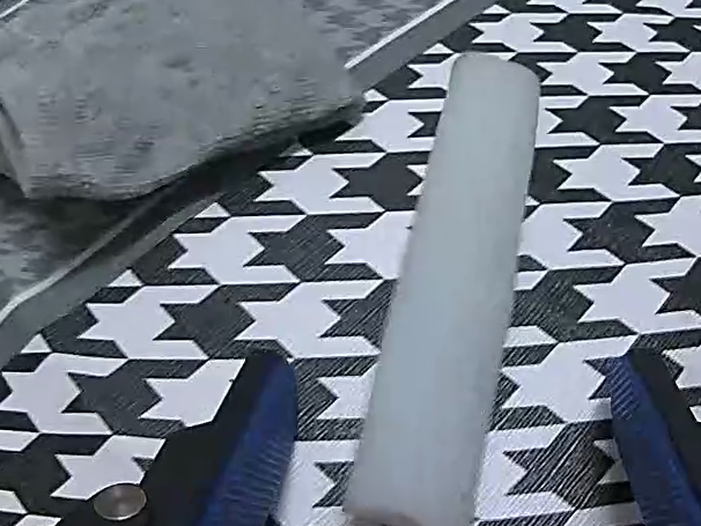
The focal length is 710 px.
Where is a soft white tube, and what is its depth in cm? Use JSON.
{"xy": [449, 316], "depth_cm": 12.9}
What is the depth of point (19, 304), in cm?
13.0
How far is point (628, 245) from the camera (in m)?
0.15
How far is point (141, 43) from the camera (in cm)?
15.2
